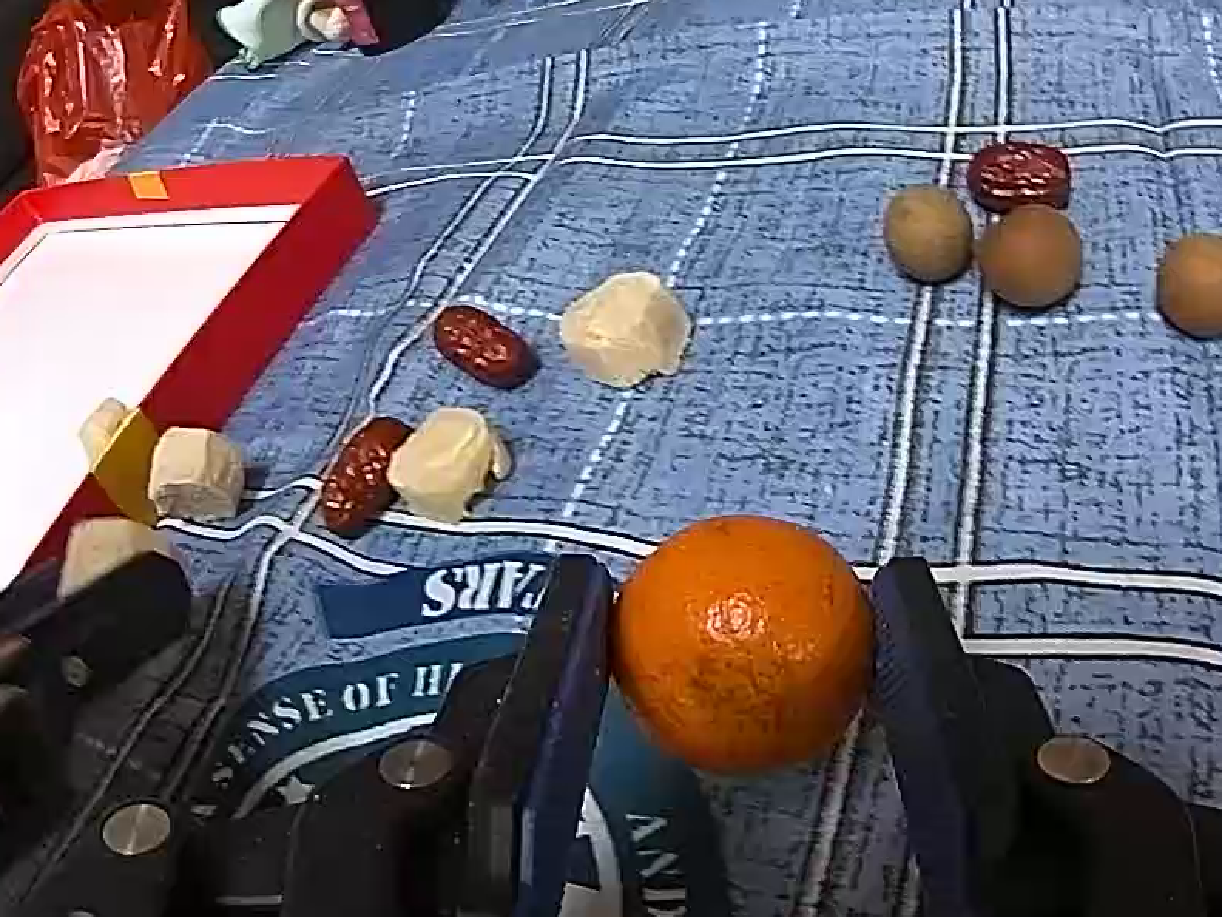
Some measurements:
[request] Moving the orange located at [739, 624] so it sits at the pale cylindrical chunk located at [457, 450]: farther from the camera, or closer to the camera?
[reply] Farther.
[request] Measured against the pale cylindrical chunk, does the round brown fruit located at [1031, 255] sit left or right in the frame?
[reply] Right.
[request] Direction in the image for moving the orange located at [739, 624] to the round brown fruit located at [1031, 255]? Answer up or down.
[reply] Up.
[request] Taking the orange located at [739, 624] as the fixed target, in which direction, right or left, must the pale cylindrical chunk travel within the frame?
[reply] Right.
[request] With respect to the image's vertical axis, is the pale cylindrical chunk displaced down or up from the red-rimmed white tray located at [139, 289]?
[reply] Down.
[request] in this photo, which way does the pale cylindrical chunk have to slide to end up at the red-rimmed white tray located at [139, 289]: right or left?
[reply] Left.
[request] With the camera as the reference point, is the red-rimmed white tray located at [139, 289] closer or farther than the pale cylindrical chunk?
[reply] Farther.
